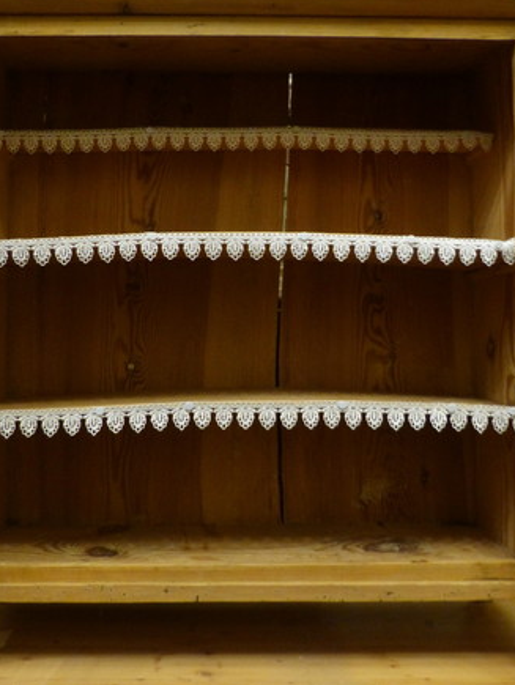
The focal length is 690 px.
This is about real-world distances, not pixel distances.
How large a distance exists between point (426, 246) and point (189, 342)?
53 cm

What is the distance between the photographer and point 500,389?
4.10 feet

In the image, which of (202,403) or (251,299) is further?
(251,299)

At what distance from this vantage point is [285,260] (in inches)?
55.9

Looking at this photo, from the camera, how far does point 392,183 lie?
1.41 metres

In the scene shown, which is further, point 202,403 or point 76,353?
point 76,353

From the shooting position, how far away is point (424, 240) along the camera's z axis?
1.13m

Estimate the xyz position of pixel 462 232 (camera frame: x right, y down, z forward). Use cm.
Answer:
(42, -22, 140)

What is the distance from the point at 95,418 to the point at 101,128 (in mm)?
621

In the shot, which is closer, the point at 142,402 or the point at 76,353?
the point at 142,402

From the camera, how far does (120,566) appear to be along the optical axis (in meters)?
1.13

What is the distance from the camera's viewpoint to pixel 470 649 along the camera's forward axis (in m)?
1.21

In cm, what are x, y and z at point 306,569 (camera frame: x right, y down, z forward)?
(8, 36, 113)

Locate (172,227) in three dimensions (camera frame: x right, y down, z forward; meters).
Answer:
(-0.17, -0.24, 1.40)

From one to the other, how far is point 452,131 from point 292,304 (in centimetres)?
46

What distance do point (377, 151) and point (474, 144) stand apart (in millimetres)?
192

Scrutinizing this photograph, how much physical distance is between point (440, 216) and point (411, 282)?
0.15 meters

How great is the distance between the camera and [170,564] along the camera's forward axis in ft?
3.72

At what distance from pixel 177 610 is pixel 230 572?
0.31m

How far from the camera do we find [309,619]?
1330 mm

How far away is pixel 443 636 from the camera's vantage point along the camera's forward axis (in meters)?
1.26
